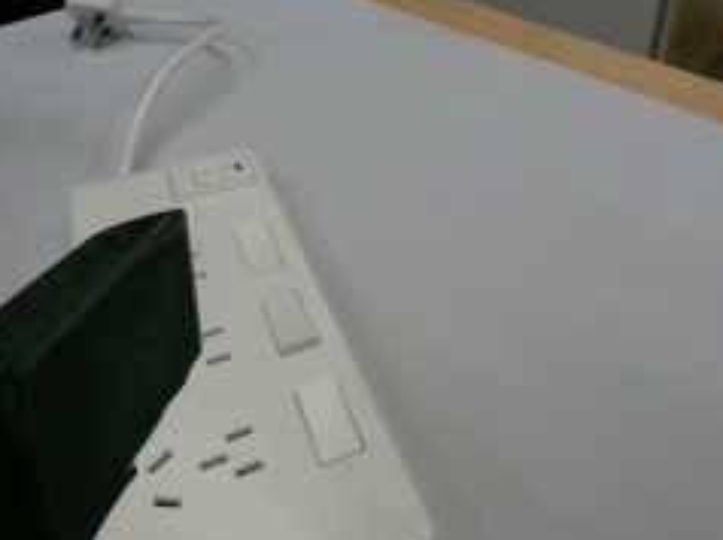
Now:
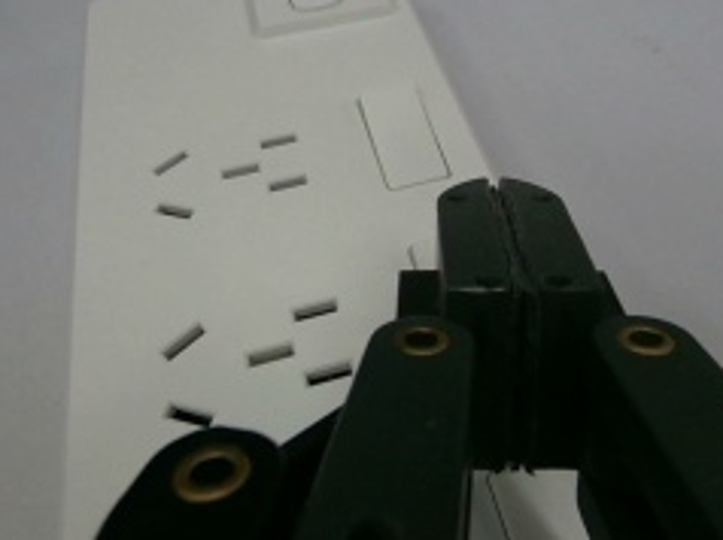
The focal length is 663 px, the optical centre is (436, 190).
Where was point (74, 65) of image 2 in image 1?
[54, 228]
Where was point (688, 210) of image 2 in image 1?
[429, 280]
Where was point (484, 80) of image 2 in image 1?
[317, 218]
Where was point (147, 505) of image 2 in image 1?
on the gripper
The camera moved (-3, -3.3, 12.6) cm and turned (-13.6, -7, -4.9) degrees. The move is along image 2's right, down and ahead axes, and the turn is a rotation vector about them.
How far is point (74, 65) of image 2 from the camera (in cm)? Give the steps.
In image 1: (54, 228)
Lens distortion: small
Corrected for the turn = (54, 228) rotated by (13.6, 7, 4.9) degrees = (154, 43)
Disparity in x = 154 - 74 = 80 px
Pixels from centre = 154 - 436 = -282 px
Depth = (focal length * move right - pixels from centre * move ahead) / disparity = (663 * (-3) - (-282) * 12.6) / 80 = (-1989 - (-3553.2)) / 80 = 1564.2 / 80 = 19.6 cm
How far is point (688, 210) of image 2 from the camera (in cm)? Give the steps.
In image 1: (429, 280)
Lens distortion: small
Corrected for the turn = (429, 280) rotated by (13.6, 7, 4.9) degrees = (510, 124)
Disparity in x = 510 - 688 = -178 px
Pixels from centre = 510 - 436 = 74 px
Depth = (focal length * move right - pixels from centre * move ahead) / disparity = (663 * (-3) - 74 * 12.6) / (-178) = (-1989 - 932.4) / (-178) = -2921.4 / (-178) = 16.4 cm
